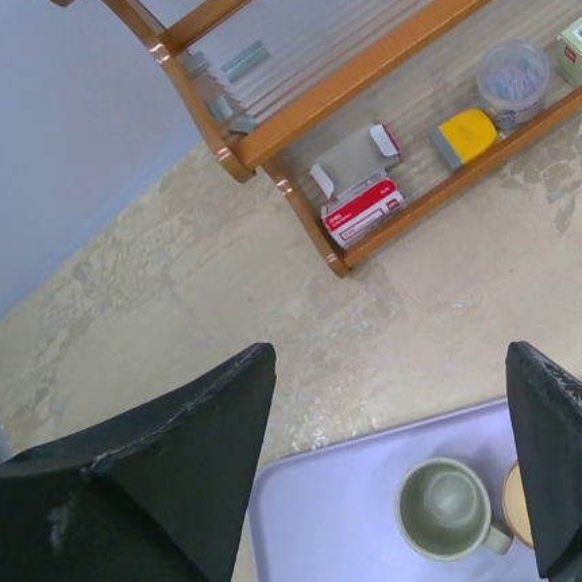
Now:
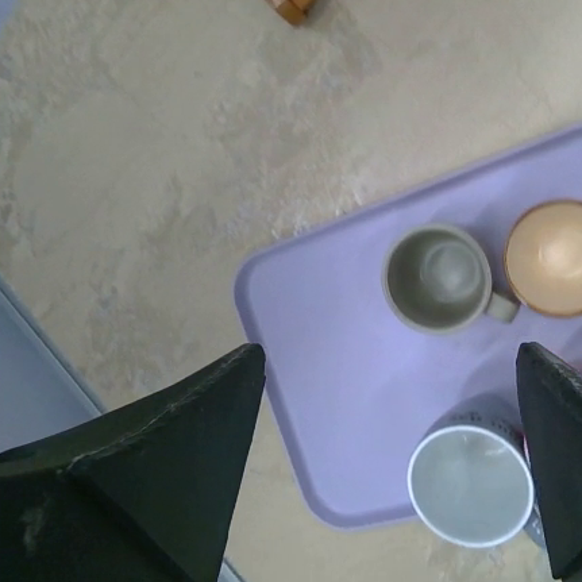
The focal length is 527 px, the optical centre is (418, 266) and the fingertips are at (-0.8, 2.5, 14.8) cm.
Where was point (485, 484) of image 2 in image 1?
out of view
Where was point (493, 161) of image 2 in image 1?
[494, 404]
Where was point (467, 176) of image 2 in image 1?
[471, 414]
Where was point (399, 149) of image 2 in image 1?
[413, 384]
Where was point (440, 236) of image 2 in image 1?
[446, 467]
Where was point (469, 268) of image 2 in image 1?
[467, 497]
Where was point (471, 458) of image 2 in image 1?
out of view
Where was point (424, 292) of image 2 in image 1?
[426, 516]
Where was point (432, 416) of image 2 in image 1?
out of view
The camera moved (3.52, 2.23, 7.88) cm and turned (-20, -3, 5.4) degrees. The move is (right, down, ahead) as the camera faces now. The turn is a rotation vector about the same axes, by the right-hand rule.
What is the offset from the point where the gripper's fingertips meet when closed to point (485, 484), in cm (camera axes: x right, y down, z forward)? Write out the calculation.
Same point in image 1: out of view, so can't triangulate
Estimated depth: about 29.4 cm
Right of the camera = (x - centre x) * depth / focal length = (485 - 418) * 29.4 / 527 = 3.7 cm
Down from the camera = (y - centre y) * depth / focal length = (484 - 266) * 29.4 / 527 = 12.2 cm
Offset = (right, down, depth) - fingertips = (3.7, 12.2, 29.4) - (-0.8, 2.5, 14.8) = (4.5, 9.7, 14.6) cm
If I closed now, would that point be between the fingertips? no
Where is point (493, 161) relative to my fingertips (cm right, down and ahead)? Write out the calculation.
Same point in image 1: (494, 404)
Lens distortion: small
Without the rotation = (494, 404) rotated by (20, 3, -5.4) degrees = (524, 209)
Disparity in y = 209 - 161 = 48 px
Pixels from centre = 209 - 266 = -57 px
Depth = (focal length * move down - pixels from centre * move ahead) / disparity = (527 * 2.23 - (-57) * 7.88) / 48 = (1175.21 - (-449.16)) / 48 = 1624.37 / 48 = 33.8 cm
Right of the camera = (x - centre x) * depth / focal length = (493 - 418) * 33.8 / 527 = 4.8 cm
Down from the camera = (y - centre y) * depth / focal length = (161 - 266) * 33.8 / 527 = -6.7 cm
Offset = (right, down, depth) - fingertips = (4.8, -6.7, 33.8) - (-0.8, 2.5, 14.8) = (5.6, -9.2, 19.0) cm
If I closed now, would that point be between the fingertips? no
